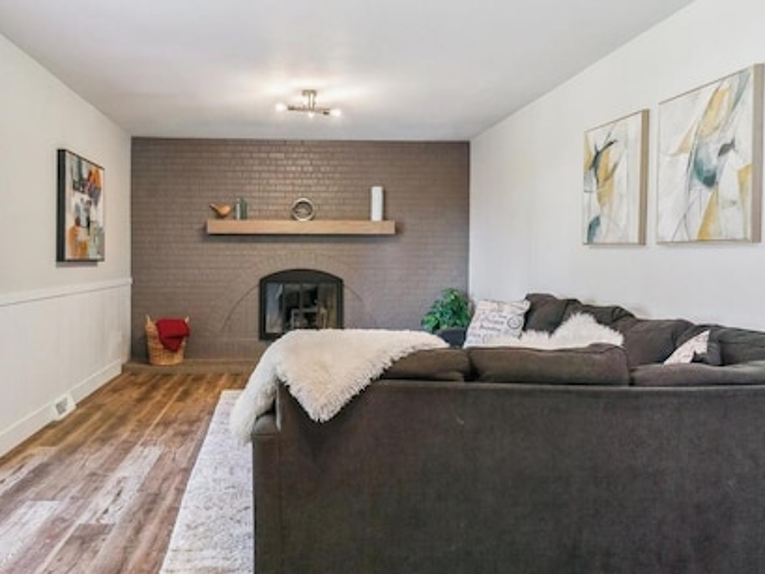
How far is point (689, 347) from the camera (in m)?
2.21
